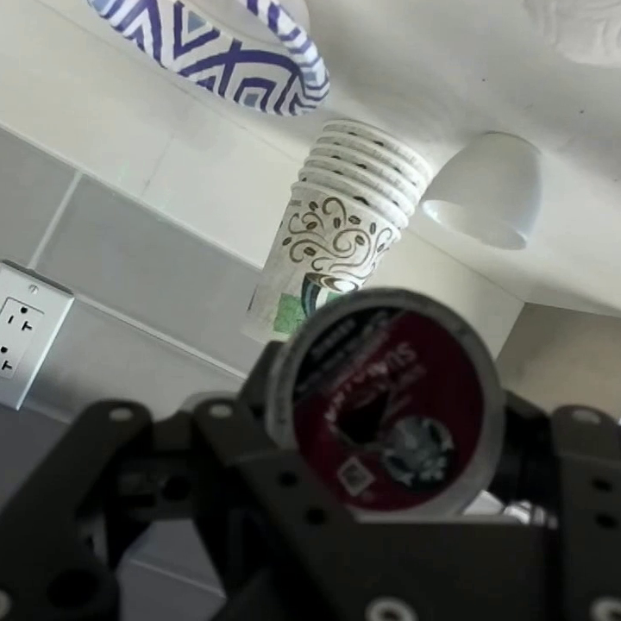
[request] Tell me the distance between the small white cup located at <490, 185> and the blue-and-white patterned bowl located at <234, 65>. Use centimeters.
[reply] Approximately 16.4 centimetres.
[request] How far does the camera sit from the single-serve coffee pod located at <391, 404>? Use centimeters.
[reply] Approximately 14.3 centimetres.
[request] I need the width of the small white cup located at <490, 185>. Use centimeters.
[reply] Approximately 5.5 centimetres.
